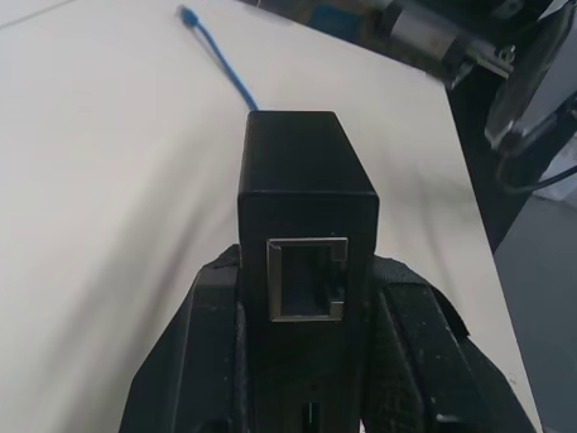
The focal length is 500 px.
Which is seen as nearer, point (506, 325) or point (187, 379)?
point (187, 379)

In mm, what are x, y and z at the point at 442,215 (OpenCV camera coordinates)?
(104, -1, 349)

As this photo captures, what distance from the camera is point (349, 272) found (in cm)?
7.5

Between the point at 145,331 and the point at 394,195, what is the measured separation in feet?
0.698

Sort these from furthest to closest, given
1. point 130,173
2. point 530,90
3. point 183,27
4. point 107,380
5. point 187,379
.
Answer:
1. point 183,27
2. point 130,173
3. point 107,380
4. point 530,90
5. point 187,379

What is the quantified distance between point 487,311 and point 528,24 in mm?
178

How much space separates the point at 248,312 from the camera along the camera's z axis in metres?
0.075

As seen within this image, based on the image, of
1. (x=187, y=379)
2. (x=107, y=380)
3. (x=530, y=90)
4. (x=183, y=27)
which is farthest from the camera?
(x=183, y=27)

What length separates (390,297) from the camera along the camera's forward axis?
0.256 feet

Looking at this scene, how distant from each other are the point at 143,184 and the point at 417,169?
221 millimetres

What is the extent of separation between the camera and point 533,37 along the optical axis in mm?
138

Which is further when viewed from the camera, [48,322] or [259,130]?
[48,322]

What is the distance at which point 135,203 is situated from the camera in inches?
9.72

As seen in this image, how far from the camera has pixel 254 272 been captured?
0.243 ft

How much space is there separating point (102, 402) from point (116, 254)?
0.072 m

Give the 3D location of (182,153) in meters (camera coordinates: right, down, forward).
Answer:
(-0.064, -0.038, 0.299)

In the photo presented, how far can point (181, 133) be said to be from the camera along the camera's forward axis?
31.7 cm

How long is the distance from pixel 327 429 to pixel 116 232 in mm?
170

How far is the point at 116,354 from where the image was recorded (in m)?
0.178

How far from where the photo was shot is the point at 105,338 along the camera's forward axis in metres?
0.181

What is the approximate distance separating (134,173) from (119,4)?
0.283 m

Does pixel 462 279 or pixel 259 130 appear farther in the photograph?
pixel 462 279

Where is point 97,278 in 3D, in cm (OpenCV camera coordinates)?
(-7.9, 2.6, 20.2)
